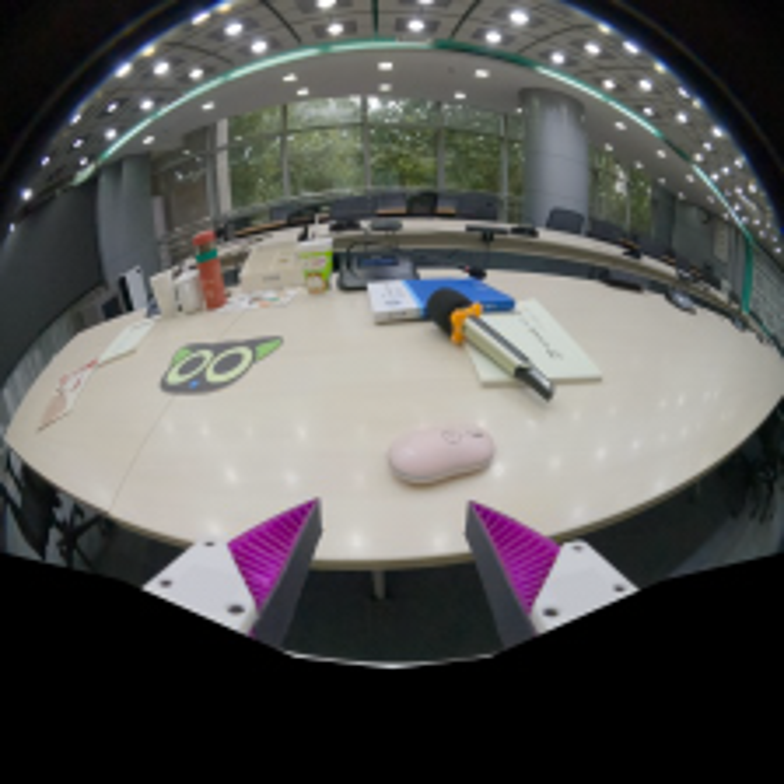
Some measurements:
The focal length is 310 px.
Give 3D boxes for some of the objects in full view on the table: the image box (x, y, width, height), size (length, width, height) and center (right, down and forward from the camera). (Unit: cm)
1. pink computer mouse: [388, 424, 106, 59]; [10.0, 4.6, 3.3]; [4.8, 6.2, 28.6] cm

